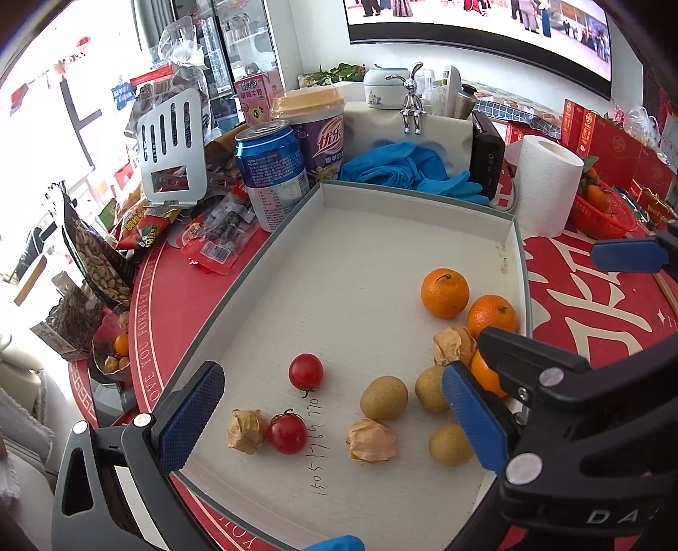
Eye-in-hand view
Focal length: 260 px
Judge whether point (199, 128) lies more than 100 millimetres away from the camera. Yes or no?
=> yes
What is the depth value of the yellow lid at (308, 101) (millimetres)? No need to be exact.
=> 204 millimetres
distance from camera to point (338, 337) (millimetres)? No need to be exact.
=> 183 millimetres
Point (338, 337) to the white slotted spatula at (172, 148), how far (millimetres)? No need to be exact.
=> 276 millimetres
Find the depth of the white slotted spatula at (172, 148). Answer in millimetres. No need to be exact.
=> 227 millimetres
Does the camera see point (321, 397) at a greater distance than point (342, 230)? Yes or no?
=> no
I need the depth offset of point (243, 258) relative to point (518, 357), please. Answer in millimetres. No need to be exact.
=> 194 millimetres
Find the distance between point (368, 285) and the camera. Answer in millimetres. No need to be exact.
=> 209 millimetres
